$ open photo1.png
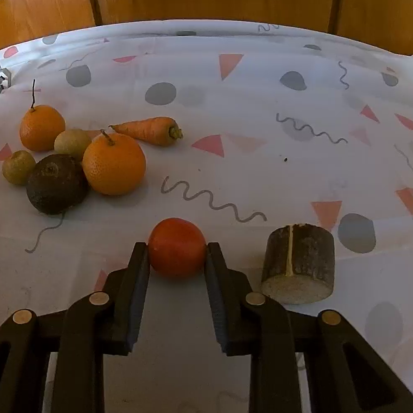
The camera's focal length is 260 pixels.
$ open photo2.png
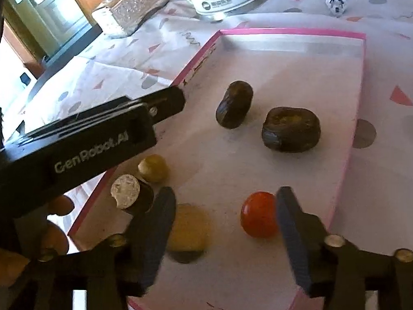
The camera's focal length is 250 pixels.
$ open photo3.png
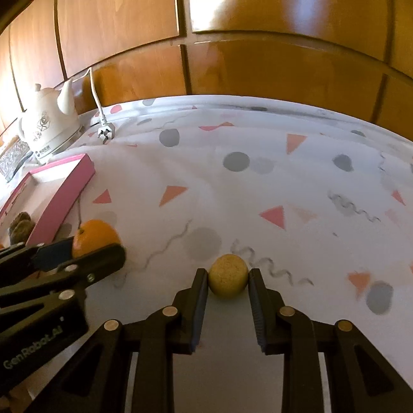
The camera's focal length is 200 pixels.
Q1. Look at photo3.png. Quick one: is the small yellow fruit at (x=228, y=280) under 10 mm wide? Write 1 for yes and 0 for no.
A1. 0

